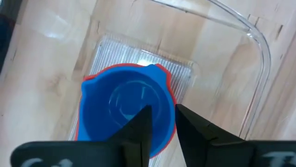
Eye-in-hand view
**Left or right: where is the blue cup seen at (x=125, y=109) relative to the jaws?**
I'm going with left.

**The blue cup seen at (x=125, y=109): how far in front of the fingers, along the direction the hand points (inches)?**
1.9 inches.

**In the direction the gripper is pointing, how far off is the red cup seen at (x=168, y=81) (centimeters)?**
It's 1.8 centimeters.

